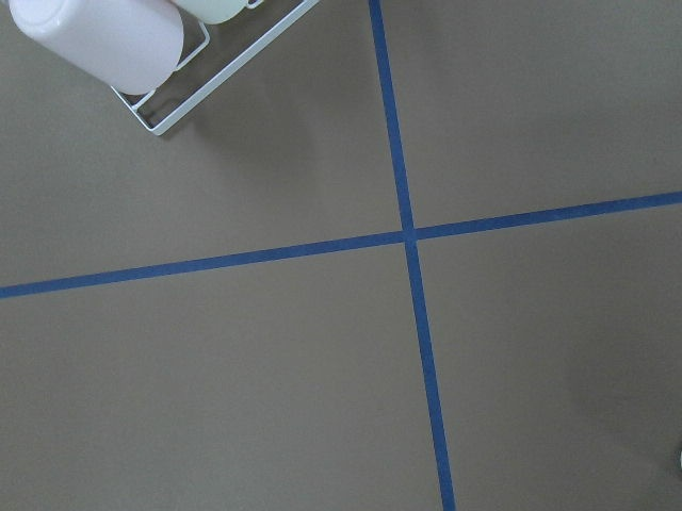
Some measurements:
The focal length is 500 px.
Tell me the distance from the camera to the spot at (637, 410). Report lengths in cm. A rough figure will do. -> 39 centimeters
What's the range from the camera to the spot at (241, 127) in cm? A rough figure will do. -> 43 centimeters
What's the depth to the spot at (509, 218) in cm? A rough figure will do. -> 41 centimeters
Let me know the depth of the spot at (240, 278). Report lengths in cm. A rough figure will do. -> 43 centimeters
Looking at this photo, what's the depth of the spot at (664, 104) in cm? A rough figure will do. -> 40 centimeters
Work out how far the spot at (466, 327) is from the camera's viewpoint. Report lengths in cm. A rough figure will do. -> 41 centimeters
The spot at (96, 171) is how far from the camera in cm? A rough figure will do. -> 44 centimeters
